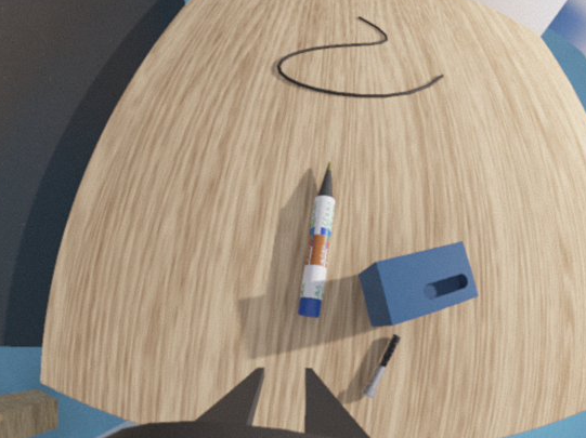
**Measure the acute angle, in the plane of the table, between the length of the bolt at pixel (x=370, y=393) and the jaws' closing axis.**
60 degrees

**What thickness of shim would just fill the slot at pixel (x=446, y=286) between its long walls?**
1.2 cm

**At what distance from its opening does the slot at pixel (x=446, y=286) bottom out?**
1.2 cm

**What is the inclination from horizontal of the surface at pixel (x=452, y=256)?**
0 degrees

